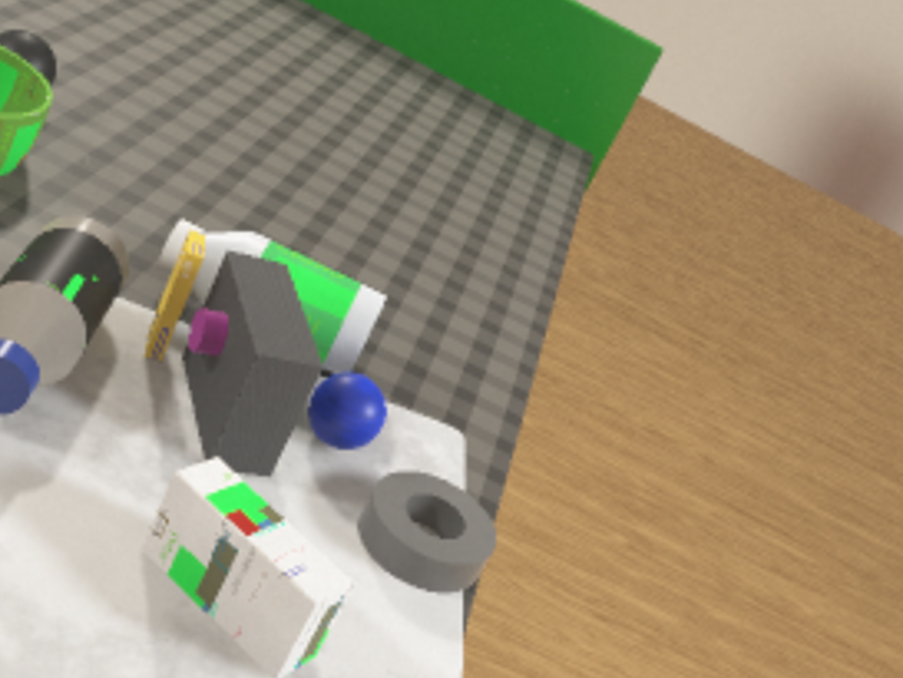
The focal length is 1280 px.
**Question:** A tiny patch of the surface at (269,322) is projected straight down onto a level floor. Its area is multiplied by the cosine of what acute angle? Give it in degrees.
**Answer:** 1 deg

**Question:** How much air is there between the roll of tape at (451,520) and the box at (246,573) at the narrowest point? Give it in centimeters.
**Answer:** 7.2 cm

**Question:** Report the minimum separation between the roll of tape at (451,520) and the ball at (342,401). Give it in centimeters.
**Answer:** 2.6 cm

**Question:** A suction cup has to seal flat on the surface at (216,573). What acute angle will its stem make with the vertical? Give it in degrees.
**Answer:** 90 deg

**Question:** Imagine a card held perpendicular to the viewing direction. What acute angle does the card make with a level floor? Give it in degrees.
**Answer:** 63 deg

